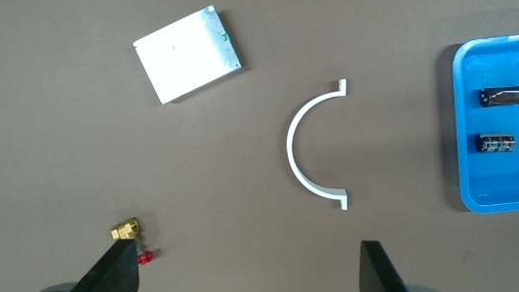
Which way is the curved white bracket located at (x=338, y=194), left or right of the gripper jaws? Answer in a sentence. Compared with the jaws, the curved white bracket located at (x=338, y=194) is off to the right.
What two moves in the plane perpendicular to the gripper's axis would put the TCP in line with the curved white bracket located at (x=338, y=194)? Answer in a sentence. To center the curved white bracket located at (x=338, y=194) on the tool axis, the gripper moves 0.110 metres right and 0.091 metres down.
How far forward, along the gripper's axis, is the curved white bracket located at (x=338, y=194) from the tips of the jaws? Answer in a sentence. For the fingertips to be even with the curved white bracket located at (x=338, y=194), the arm must advance 0.411 metres.
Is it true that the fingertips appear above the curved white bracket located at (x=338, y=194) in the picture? No.
